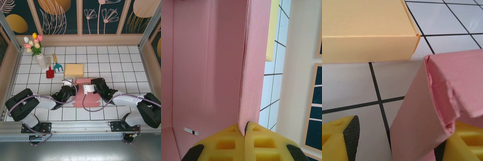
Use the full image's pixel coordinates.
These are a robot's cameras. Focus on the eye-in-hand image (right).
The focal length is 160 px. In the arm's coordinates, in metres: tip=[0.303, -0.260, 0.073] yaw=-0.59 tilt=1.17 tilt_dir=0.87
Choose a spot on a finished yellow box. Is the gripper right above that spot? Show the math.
Finished yellow box: pixel (345, 20)
Spot straight below the gripper: (377, 149)
Error right in the picture ≈ -0.050 m
Error up in the picture ≈ 0.120 m
Picture right, in the arm's axes = (cos(yaw), sin(yaw)) = (cos(-0.59), sin(-0.59)) = (0.831, -0.556)
Picture up, in the arm's axes = (-sin(yaw), cos(yaw)) = (0.556, 0.831)
Move = error right · picture right + error up · picture up = -0.050 · (0.831, -0.556) + 0.120 · (0.556, 0.831) = (0.025, 0.128) m
Target = tip + move = (0.303, -0.260) + (0.025, 0.128) = (0.328, -0.132) m
Length of the move = √(0.025² + 0.128²) = 0.130 m
Lined up (within 0.02 m)? 0.130 ≥ 0.02, so no
